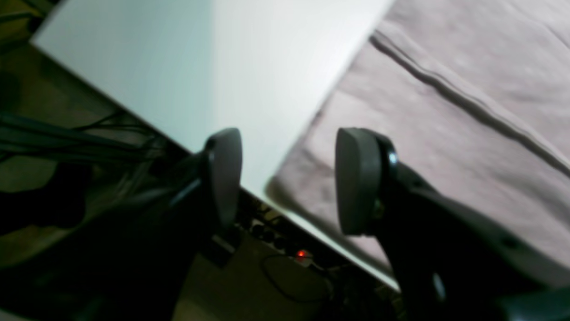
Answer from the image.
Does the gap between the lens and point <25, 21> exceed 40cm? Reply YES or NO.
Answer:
YES
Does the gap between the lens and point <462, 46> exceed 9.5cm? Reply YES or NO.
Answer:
YES
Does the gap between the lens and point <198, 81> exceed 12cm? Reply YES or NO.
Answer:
YES
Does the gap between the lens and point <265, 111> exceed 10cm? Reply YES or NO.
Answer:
YES
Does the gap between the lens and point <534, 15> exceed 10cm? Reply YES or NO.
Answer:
YES
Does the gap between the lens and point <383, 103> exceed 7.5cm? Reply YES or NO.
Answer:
YES
